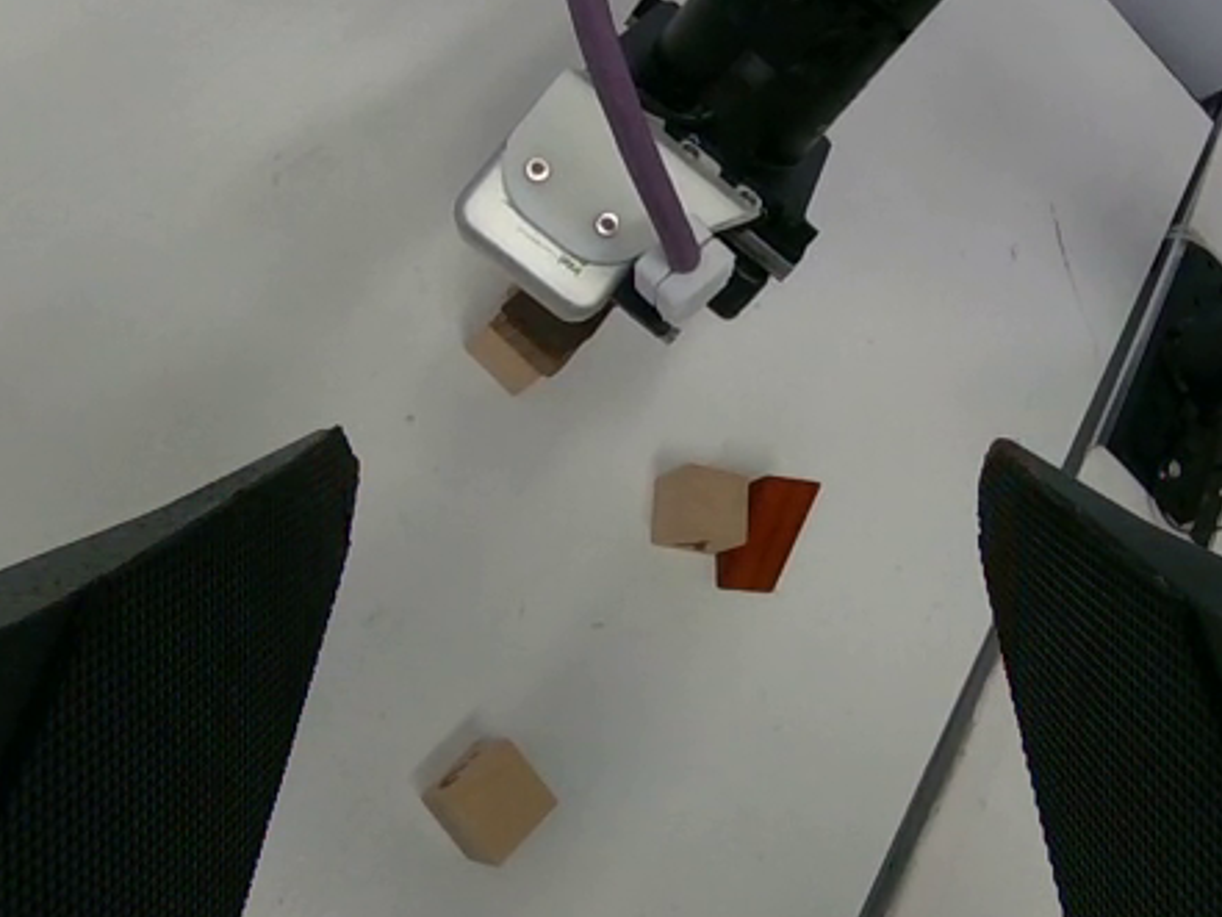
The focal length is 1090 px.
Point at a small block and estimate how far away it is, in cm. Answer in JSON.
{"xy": [489, 799], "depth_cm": 37.2}
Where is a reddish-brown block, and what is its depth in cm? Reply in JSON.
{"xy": [782, 502], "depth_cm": 46.5}
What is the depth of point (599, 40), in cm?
20.3
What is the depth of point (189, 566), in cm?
10.4
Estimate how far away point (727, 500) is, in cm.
45.6
